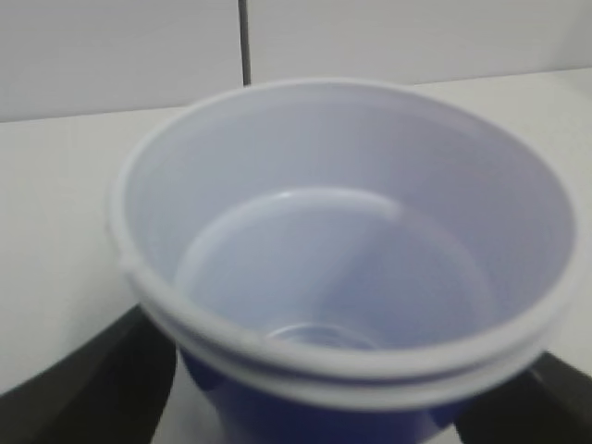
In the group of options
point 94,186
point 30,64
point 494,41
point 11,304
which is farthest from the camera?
point 494,41

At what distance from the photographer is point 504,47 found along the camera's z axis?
31.9 centimetres

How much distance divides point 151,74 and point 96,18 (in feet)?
0.13

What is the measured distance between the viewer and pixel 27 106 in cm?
26.7

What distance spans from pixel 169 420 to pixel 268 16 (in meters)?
0.22

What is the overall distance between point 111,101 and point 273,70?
10.0cm

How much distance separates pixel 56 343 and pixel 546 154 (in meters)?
0.24

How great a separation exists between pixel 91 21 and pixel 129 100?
0.05m

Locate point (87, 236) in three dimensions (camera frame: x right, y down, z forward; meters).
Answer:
(-0.086, 0.012, 0.189)

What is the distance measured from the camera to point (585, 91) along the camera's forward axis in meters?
0.31

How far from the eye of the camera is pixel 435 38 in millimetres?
302

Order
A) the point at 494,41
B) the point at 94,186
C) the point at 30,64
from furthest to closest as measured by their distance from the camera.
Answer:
the point at 494,41 > the point at 30,64 > the point at 94,186

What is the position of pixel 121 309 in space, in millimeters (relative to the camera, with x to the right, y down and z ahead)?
(-61, 36, 160)

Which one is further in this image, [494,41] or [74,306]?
[494,41]

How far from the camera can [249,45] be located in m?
0.28

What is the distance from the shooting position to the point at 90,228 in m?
0.19

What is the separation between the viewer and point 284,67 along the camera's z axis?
289 millimetres

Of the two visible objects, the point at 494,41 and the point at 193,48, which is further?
the point at 494,41

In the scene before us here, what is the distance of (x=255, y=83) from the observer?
0.956 ft

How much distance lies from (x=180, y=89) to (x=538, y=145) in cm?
21.1

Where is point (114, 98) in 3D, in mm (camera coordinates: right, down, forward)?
(-109, -65, 275)

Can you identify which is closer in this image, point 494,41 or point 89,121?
point 89,121

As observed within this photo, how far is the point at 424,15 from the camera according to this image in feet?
0.95
